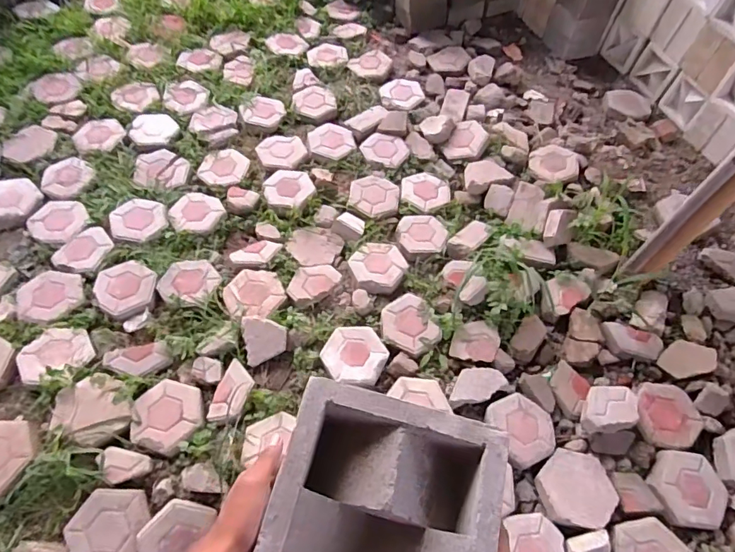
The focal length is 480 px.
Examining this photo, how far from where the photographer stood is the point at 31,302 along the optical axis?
1.592 meters

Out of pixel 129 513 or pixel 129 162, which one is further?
pixel 129 162

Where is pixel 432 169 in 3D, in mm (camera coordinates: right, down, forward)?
(276, -450, 2032)

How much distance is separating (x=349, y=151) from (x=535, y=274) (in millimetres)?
932

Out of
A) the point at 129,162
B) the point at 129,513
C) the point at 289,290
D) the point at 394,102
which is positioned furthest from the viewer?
the point at 394,102

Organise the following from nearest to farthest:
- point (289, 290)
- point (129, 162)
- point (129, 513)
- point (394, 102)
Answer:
1. point (129, 513)
2. point (289, 290)
3. point (129, 162)
4. point (394, 102)

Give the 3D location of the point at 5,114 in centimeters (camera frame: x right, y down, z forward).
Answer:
(-158.6, -70.9, 210.1)

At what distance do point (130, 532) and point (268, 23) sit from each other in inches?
91.86

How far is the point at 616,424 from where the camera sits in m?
1.428

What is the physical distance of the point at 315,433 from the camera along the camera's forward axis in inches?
17.64

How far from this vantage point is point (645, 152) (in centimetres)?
209.4

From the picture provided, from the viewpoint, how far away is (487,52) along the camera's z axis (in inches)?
93.80

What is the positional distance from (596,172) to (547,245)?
1.649ft

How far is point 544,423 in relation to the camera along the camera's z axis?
1.444m

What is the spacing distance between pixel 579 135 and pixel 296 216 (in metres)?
1.312

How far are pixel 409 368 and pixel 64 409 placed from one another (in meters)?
1.033

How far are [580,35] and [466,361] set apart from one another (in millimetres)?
1824

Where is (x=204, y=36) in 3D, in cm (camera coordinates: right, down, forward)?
(-83.4, -122.2, 244.8)

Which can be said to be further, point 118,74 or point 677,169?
point 118,74

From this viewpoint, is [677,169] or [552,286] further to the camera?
[677,169]

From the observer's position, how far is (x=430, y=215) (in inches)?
74.42

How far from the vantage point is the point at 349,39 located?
8.175 feet

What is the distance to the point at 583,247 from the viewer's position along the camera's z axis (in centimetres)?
175.3
